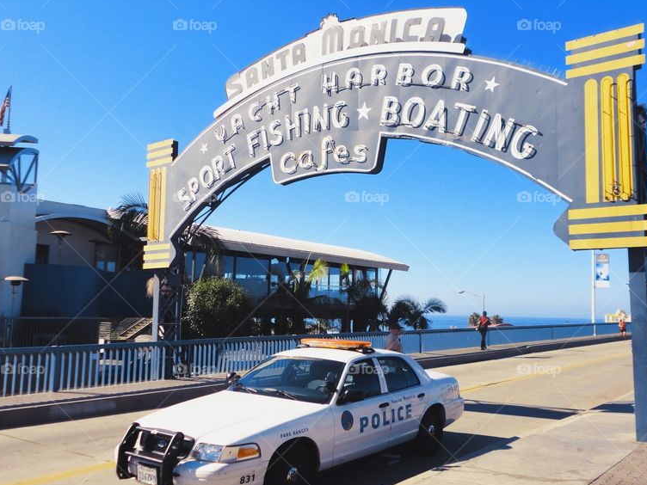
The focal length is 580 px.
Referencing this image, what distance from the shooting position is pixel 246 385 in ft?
23.7

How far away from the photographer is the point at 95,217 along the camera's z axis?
2675 centimetres

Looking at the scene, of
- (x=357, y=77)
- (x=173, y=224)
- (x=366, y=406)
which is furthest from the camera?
(x=173, y=224)

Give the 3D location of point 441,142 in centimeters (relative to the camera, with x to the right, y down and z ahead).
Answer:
(235, -199, 1150)

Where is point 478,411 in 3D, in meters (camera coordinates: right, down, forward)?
(3.15, 3.43, 11.68)

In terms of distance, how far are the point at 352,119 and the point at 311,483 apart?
326 inches

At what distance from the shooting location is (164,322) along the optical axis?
15865 millimetres

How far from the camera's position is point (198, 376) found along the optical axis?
48.4 ft

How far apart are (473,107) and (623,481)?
23.4 feet

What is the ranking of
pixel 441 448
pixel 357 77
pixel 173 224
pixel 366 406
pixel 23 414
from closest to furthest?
pixel 366 406, pixel 441 448, pixel 23 414, pixel 357 77, pixel 173 224

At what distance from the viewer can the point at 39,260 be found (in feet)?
85.6

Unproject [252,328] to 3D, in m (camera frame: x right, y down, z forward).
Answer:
(-2.90, 3.51, 24.08)

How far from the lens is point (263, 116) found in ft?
47.6

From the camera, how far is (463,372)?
62.1ft

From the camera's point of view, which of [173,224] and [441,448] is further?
[173,224]

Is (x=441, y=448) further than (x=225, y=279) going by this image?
No

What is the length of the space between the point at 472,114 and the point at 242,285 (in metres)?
19.3

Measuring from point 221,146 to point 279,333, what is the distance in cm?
1338

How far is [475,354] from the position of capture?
2342cm

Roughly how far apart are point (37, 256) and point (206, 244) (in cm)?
809

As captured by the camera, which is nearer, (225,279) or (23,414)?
(23,414)

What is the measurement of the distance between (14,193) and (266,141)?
14.2 meters

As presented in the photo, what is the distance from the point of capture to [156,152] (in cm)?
1731
